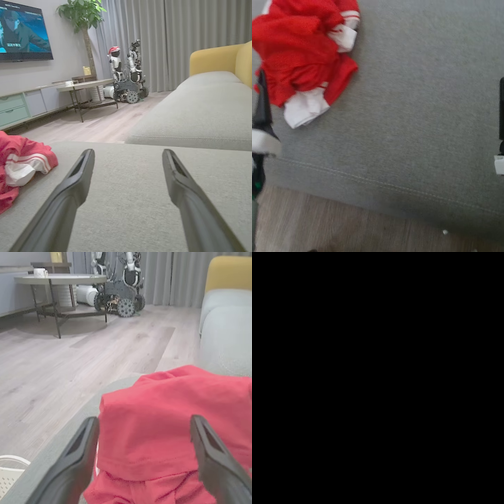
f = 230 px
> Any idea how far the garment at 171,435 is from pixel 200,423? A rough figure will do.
4 in
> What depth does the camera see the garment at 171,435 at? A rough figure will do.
7 in
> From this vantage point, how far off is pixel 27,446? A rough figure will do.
33 in
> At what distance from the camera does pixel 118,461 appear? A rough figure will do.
8 in
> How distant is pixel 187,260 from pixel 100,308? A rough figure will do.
56 in
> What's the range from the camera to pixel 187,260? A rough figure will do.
130 in
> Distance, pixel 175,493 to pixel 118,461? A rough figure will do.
2 in
